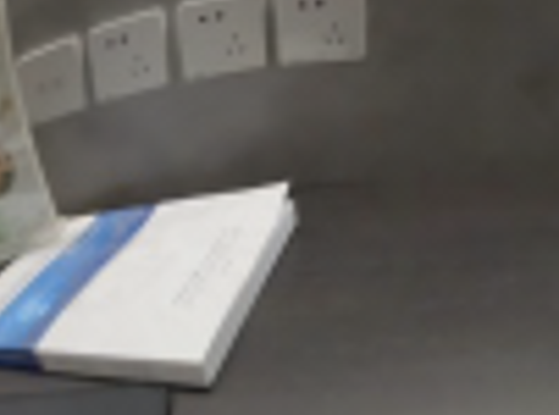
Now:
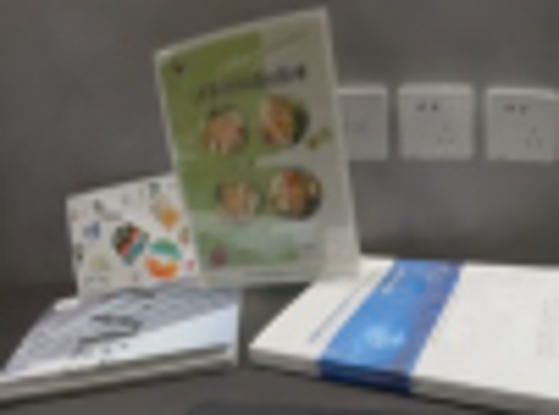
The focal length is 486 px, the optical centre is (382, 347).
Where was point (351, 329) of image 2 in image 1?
[14, 305]
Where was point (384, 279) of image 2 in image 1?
[77, 239]
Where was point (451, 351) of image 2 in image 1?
[85, 314]
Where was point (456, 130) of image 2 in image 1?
[149, 57]
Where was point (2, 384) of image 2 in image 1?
out of view
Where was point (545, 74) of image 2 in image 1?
out of view
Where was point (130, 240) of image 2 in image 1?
out of view
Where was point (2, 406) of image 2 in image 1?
out of view
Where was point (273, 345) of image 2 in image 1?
out of view
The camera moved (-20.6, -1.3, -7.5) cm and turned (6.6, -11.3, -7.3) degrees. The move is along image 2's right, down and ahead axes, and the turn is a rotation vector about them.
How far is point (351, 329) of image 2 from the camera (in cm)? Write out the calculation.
In image 1: (14, 305)
Lens distortion: too large to triangulate
Estimated depth ≈ 44.7 cm
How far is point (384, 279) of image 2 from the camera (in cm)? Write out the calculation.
In image 1: (77, 239)
Lens distortion: too large to triangulate
Estimated depth ≈ 53.8 cm
